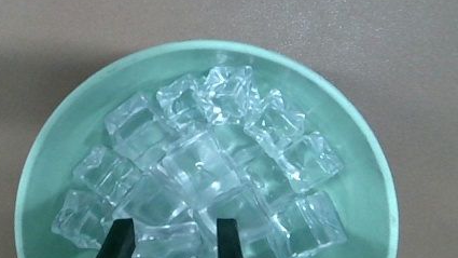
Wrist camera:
**Question:** need width of the ice at 308,161
(in cm) Just the number.
**Answer:** 2.0

**Question:** Report the depth value at the green bowl at 363,193. (in cm) Just the number.
**Answer:** 15.5

